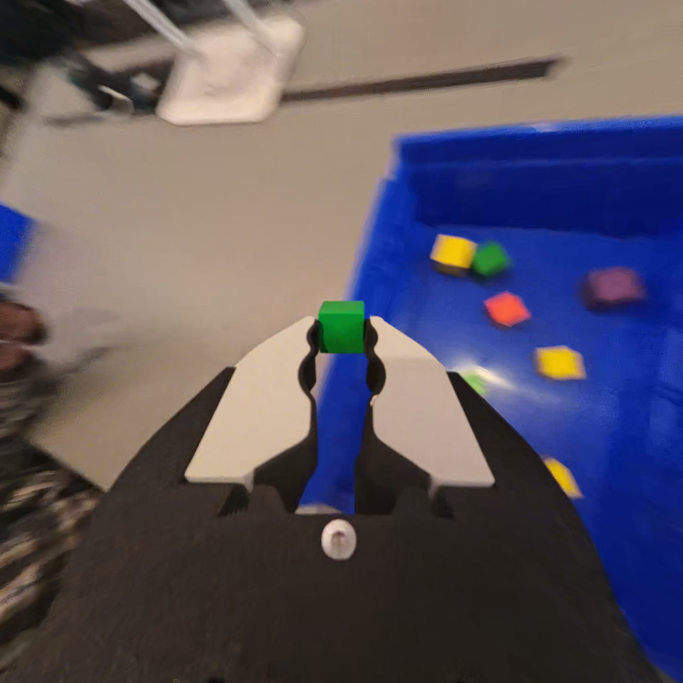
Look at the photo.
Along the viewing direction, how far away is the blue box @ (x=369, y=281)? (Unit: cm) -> 22.3 cm
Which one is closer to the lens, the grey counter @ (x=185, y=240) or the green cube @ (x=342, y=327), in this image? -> the green cube
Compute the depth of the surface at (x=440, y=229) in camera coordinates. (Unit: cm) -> 29.3 cm
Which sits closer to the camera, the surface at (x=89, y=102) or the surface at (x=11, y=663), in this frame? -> the surface at (x=11, y=663)
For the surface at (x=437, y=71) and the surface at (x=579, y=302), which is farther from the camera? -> the surface at (x=437, y=71)
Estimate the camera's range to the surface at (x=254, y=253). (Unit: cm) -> 37.3 cm
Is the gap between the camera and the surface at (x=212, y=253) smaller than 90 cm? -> yes
